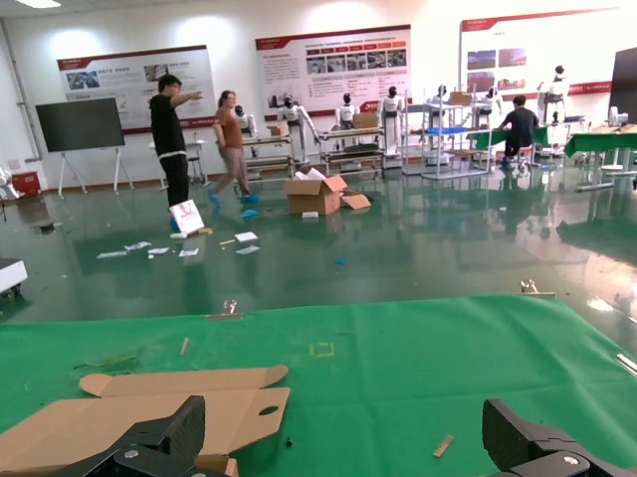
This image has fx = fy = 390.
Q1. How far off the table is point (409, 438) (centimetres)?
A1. 0.0 cm

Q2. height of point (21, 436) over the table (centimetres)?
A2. 3.1 cm

